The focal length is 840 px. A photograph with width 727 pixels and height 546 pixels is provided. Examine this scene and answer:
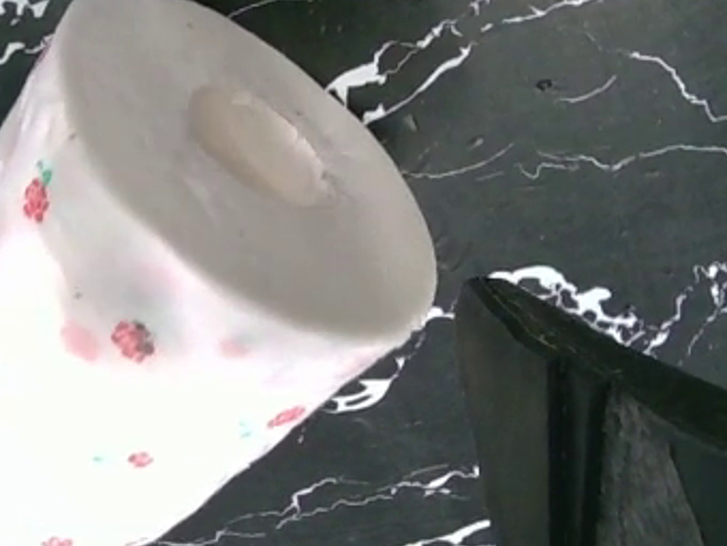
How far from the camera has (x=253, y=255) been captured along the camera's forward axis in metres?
0.17

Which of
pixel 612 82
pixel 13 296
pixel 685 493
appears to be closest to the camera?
pixel 685 493

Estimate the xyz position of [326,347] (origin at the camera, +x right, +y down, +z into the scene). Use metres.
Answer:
(-0.008, 0.015, 0.178)

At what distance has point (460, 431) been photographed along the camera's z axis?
12.93 inches

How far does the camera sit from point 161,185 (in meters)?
0.16

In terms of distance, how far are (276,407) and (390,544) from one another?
0.20 meters

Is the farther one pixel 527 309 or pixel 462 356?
pixel 462 356

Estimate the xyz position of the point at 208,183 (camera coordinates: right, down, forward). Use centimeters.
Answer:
(-3.2, -1.9, 17.1)

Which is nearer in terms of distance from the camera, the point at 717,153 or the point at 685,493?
the point at 685,493

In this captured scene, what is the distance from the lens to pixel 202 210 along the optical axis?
0.17m

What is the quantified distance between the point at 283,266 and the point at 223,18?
0.08 metres

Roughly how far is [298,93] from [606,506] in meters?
0.15

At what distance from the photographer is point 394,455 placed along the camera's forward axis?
0.34m

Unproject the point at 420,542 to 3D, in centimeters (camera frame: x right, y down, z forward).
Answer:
(2.3, 11.3, 37.2)

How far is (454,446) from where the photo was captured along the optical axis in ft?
1.09

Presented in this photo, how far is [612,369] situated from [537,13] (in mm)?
151

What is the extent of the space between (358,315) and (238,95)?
60mm

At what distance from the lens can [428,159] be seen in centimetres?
25.7

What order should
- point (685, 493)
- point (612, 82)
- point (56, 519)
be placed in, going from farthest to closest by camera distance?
point (612, 82), point (56, 519), point (685, 493)

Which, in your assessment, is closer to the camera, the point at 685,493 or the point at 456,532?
the point at 685,493

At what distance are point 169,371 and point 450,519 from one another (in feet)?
0.72

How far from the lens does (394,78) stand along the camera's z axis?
0.789ft

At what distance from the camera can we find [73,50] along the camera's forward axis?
6.66 inches
